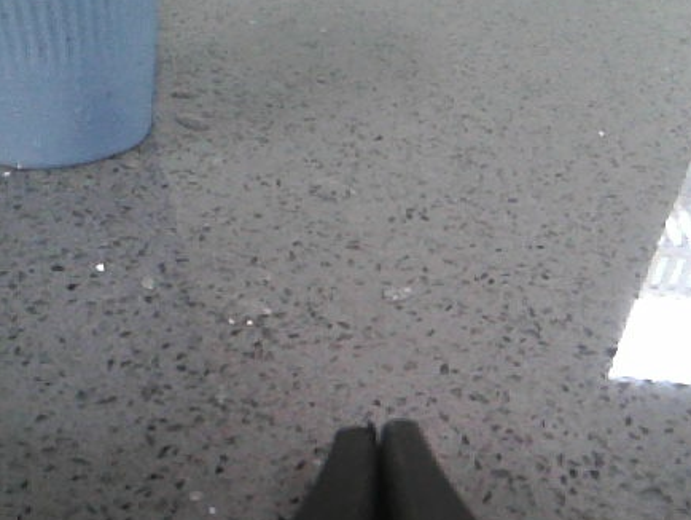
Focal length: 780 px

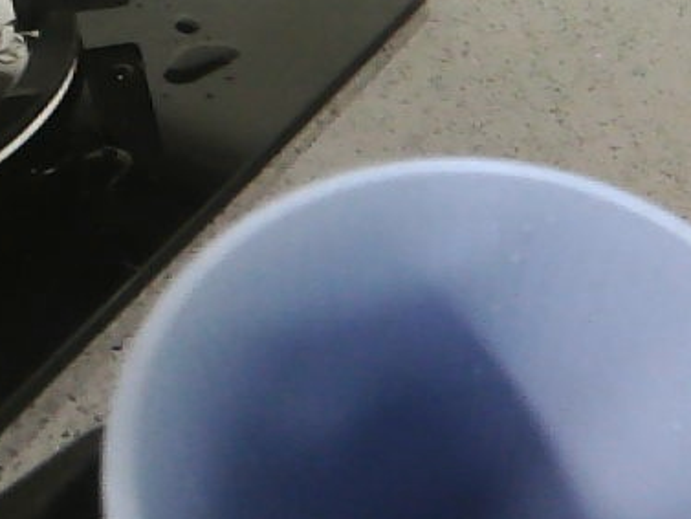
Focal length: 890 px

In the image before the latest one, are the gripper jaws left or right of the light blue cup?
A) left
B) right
B
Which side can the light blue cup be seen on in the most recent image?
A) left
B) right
B
